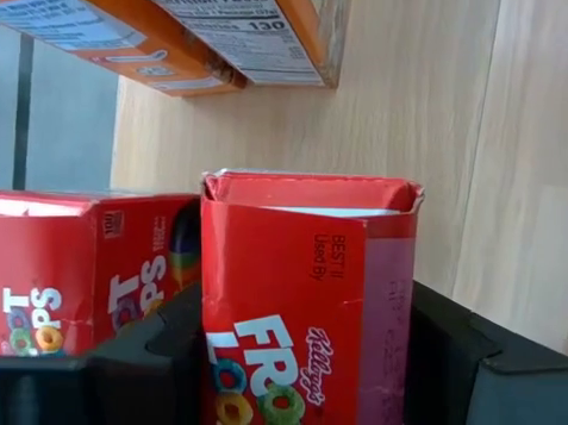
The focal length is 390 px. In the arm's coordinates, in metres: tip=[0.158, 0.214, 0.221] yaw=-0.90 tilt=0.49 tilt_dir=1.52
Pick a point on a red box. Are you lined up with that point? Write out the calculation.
Red box: pixel (309, 235)
Going straight down, the gripper lands at: (305, 281)
Error right in the picture ~ 0.013 m
Error up in the picture ~ 0.016 m
Picture right, in the arm's axes = (cos(yaw), sin(yaw)) = (cos(-0.90), sin(-0.90)) = (0.622, -0.783)
Picture up, in the arm's axes = (-sin(yaw), cos(yaw)) = (0.783, 0.622)
Move = error right * picture right + error up * picture up = 0.013 * (0.622, -0.783) + 0.016 * (0.783, 0.622) = (0.021, 0.000) m
New position = tip + move = (0.158, 0.214) + (0.021, 0.000) = (0.179, 0.214) m
Distance to move = sqrt(0.021**2 + 0.000**2) = 0.021 m
Lined up (within 0.02 m)? 0.021 >= 0.02, so no
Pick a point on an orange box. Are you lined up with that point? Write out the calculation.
Orange box: pixel (113, 30)
Going straight down, the gripper lands at: (305, 281)
Error right in the picture ~ -0.059 m
Error up in the picture ~ 0.076 m
Picture right, in the arm's axes = (cos(yaw), sin(yaw)) = (cos(-0.90), sin(-0.90)) = (0.622, -0.783)
Picture up, in the arm's axes = (-sin(yaw), cos(yaw)) = (0.783, 0.622)
Move = error right * picture right + error up * picture up = -0.059 * (0.622, -0.783) + 0.076 * (0.783, 0.622) = (0.023, 0.093) m
New position = tip + move = (0.158, 0.214) + (0.023, 0.093) = (0.181, 0.307) m
Distance to move = sqrt(0.023**2 + 0.093**2) = 0.096 m
Lined up (within 0.02 m)? 0.096 >= 0.02, so no
